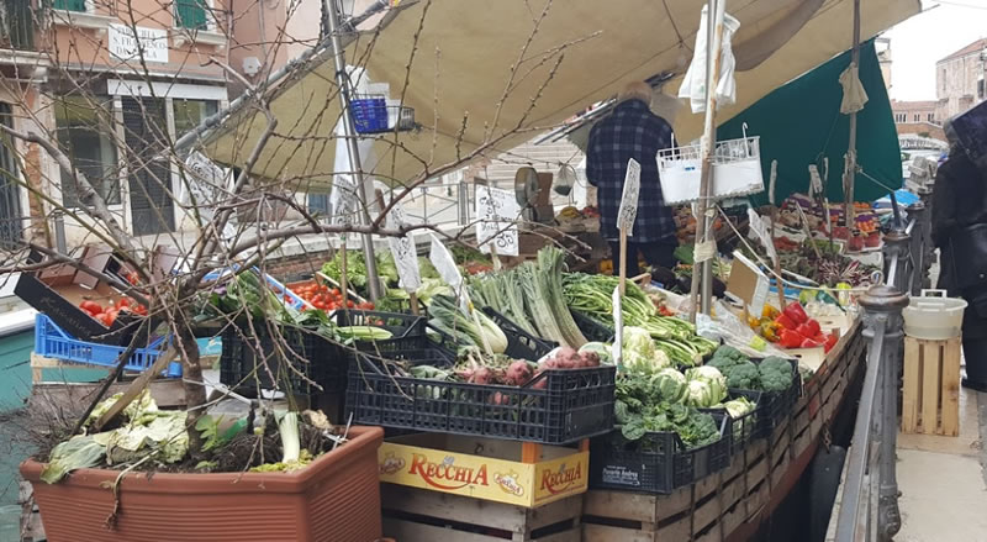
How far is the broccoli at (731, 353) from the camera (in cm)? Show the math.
Edges: (710, 361), (747, 356)
Physical size ≈ 20.4 cm
Apparent size = √((747 − 710)² + (361 − 356)²) = 37 px
Focal length ≈ 880 px
Depth = focal length × physical size / apparent size = 880 × 20.4 / 37 = 485.2 cm
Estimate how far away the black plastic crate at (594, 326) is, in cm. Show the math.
Edges: (571, 314), (613, 334)
Physical size ≈ 28.6 cm
Apparent size = √((613 − 571)² + (334 − 314)²) = 47 px
Depth = focal length × physical size / apparent size = 880 × 28.6 / 47 = 535.5 cm
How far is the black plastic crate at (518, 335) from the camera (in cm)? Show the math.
Edges: (481, 307), (554, 347)
Physical size ≈ 43.6 cm
Apparent size = √((554 − 481)² + (347 − 307)²) = 83 px
Depth = focal length × physical size / apparent size = 880 × 43.6 / 83 = 462.3 cm
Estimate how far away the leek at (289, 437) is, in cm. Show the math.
Edges: (287, 411), (291, 462)
Physical size ≈ 17.8 cm
Apparent size = √((291 − 287)² + (462 − 411)²) = 51 px
Depth = focal length × physical size / apparent size = 880 × 17.8 / 51 = 307.1 cm
